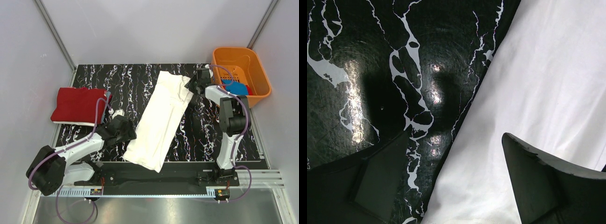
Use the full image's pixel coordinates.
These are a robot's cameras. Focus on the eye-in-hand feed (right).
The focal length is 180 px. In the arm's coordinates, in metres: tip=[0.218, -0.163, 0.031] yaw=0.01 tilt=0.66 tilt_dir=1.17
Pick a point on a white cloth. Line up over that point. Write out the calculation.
White cloth: at (540, 70)
Going straight down, the gripper lands at: (447, 128)
Gap right in the picture: about 0.093 m
Gap up in the picture: about 0.054 m
Picture right, in the arm's axes = (cos(yaw), sin(yaw)) = (cos(0.01), sin(0.01)) = (1.000, 0.010)
Picture up, in the arm's axes = (-sin(yaw), cos(yaw)) = (-0.010, 1.000)
Move = gap right * picture right + gap up * picture up = 0.093 * (1.000, 0.010) + 0.054 * (-0.010, 1.000) = (0.092, 0.055) m
New position = tip + move = (0.218, -0.163) + (0.092, 0.055) = (0.310, -0.108) m
Distance to move = sqrt(0.092^2 + 0.055^2) = 0.107 m
Lined up already (within 0.02 m)? 0.107 >= 0.02, so no
